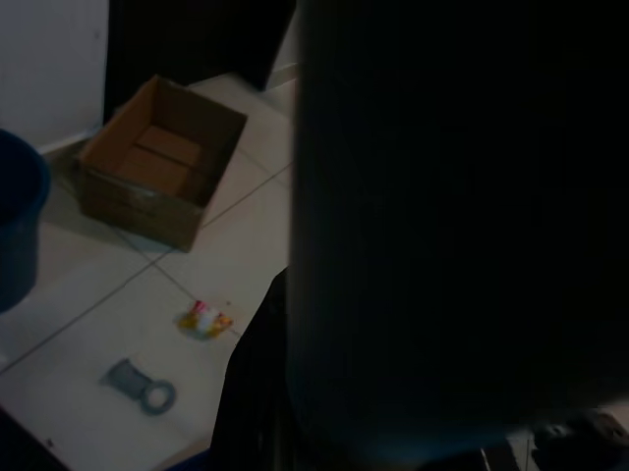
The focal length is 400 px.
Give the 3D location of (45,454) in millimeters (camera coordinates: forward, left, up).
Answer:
(704, 482, -393)

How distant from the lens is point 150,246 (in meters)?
1.017

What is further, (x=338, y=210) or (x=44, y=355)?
(x=44, y=355)

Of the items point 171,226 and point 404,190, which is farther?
point 171,226

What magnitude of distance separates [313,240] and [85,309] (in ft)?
3.155

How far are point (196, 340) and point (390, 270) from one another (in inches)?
37.31

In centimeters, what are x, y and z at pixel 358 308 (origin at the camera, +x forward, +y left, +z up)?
(6.1, -0.7, -1.1)

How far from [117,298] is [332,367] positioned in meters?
0.965

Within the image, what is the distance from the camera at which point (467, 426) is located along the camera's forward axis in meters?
0.069

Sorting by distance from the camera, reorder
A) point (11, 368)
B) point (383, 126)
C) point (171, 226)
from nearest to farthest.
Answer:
point (383, 126) < point (11, 368) < point (171, 226)

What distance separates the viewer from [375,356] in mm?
63

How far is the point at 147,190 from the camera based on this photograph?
900 mm

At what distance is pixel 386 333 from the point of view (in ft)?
0.201

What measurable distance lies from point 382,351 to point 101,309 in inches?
37.87

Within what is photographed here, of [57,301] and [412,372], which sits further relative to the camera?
[57,301]

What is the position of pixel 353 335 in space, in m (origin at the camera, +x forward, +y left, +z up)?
(0.063, -0.006, -0.016)

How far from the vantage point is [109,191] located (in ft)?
2.995

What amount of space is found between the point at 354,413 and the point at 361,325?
1.7 cm

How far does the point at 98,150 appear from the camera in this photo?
929mm

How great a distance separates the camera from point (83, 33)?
0.837m

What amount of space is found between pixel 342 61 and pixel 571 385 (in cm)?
6.4

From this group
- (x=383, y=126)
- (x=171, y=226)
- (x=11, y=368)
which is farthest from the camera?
(x=171, y=226)

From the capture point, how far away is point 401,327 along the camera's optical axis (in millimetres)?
60
